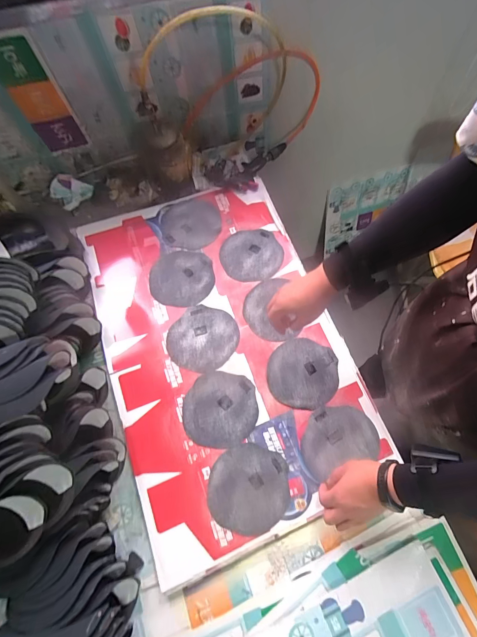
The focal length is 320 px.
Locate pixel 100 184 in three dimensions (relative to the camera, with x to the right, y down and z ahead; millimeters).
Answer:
(-354, -361, 983)

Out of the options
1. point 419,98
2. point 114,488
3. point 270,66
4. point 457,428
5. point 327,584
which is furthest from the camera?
point 419,98

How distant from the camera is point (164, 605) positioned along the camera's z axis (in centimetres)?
54.4

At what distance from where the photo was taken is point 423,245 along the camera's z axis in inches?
17.11

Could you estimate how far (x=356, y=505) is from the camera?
454 mm

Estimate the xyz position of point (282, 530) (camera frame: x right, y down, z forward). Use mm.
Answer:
(87, 380, 549)

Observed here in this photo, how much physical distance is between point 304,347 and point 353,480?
285 mm

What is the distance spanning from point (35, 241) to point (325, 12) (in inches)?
34.21

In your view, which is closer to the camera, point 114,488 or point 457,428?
point 457,428

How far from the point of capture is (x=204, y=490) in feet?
1.951

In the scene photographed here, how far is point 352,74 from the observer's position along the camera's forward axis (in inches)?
37.11

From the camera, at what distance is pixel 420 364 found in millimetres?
461

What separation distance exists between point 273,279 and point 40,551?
62.3 centimetres

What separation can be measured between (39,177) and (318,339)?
84.1 centimetres

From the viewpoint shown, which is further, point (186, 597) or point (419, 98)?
point (419, 98)

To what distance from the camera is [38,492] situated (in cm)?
51.4

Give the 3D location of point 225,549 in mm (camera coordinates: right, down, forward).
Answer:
(-12, 400, 547)

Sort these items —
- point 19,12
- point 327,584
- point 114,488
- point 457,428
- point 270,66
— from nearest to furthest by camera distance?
point 457,428
point 327,584
point 114,488
point 19,12
point 270,66

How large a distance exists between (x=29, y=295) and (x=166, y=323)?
24.0 centimetres

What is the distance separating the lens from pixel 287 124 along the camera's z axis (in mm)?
1007

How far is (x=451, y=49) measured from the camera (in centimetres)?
93.5

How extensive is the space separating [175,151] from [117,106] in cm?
17.8

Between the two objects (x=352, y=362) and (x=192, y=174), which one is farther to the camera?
(x=192, y=174)
